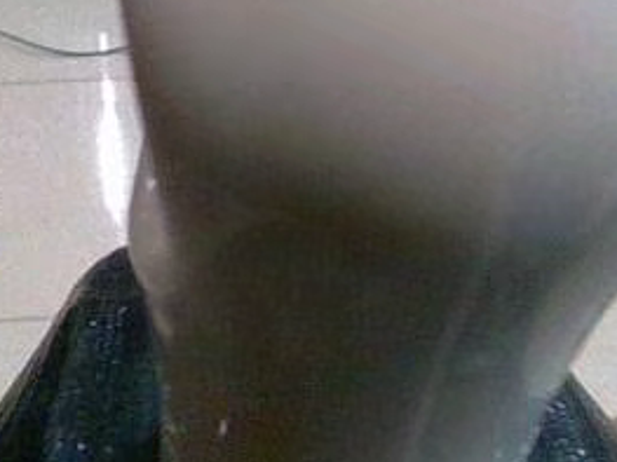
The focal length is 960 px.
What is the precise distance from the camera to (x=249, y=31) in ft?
0.178

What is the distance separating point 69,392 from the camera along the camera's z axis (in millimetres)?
61

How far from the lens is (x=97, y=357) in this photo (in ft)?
0.209

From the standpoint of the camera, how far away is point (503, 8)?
5.3 cm

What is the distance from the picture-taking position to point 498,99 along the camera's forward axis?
0.177 feet

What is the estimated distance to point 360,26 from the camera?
52 millimetres

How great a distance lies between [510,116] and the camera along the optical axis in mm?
55

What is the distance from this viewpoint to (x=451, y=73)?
5.3 cm
